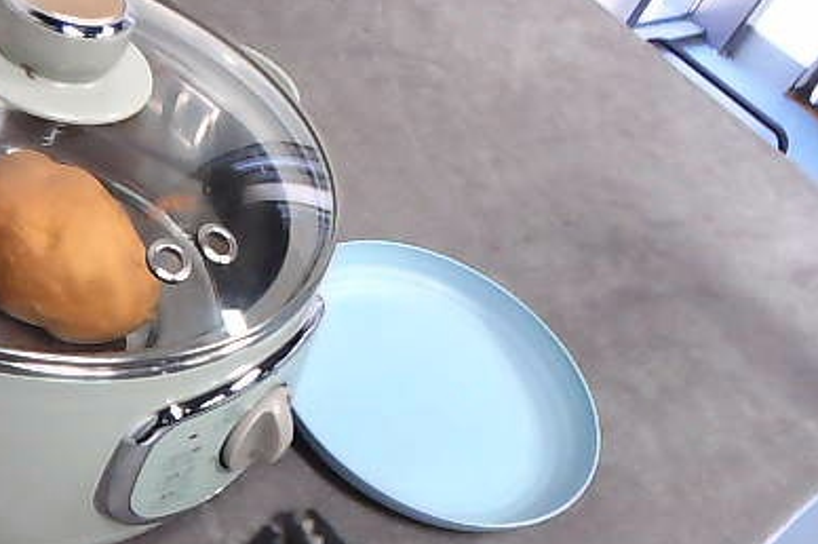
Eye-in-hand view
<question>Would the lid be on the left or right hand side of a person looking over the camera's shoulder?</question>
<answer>Left.</answer>
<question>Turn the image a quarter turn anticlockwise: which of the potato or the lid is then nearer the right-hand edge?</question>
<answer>The potato.</answer>
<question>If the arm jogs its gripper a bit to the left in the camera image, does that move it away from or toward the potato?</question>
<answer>Toward.</answer>
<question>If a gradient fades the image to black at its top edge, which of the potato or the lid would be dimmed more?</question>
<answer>The lid.</answer>
